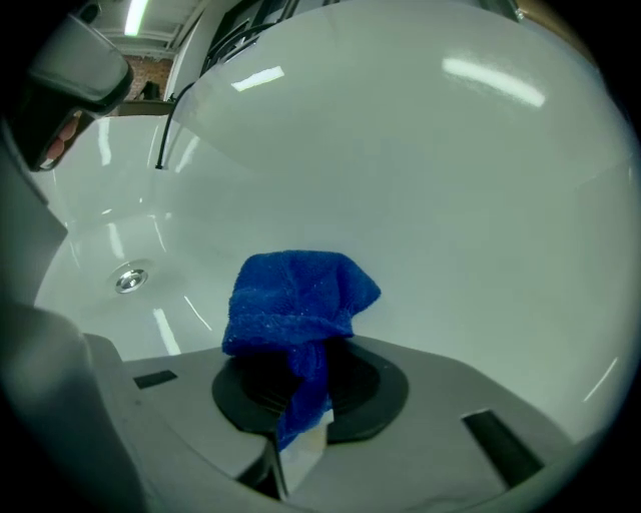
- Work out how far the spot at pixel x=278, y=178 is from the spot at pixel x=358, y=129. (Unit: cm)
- The distance is about 7.2 cm.
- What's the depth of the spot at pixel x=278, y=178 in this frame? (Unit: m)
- The camera is 0.116 m from the spot at pixel x=278, y=178.
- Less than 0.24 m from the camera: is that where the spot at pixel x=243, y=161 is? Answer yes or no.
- Yes
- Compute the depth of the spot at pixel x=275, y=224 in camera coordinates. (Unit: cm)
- It's about 12.3 cm away.
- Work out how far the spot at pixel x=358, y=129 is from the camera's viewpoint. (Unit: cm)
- Around 8.6 cm.
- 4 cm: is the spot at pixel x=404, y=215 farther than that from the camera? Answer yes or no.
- Yes
